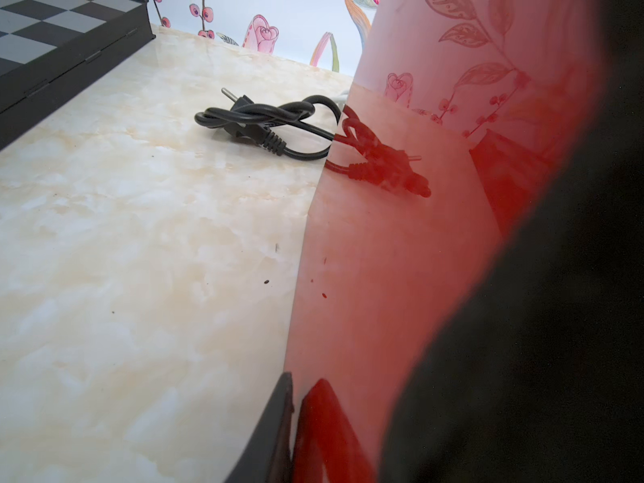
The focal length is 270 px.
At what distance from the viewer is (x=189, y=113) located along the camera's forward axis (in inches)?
10.86

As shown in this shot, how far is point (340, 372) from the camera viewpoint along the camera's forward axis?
0.129m

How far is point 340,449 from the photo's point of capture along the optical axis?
6.3 centimetres

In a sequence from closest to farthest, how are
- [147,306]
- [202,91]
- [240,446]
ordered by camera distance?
[240,446]
[147,306]
[202,91]

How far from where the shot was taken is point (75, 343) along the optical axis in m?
0.142

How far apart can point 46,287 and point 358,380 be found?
0.580ft

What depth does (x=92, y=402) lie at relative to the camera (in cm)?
13.0

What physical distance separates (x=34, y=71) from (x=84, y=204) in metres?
0.119

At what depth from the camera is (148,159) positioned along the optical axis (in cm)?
22.7

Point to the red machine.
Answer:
(382, 272)

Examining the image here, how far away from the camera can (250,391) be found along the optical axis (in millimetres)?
146

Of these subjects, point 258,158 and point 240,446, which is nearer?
point 240,446

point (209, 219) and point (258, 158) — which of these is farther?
point (258, 158)

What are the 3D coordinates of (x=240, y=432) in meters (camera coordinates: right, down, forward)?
(-0.040, 0.087, 0.135)

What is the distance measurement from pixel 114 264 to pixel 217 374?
0.304 feet

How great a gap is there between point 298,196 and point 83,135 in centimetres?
18.4

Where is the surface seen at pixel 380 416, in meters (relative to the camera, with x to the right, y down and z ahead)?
(0.022, 0.060, 0.100)

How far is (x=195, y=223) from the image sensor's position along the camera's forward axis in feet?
0.658
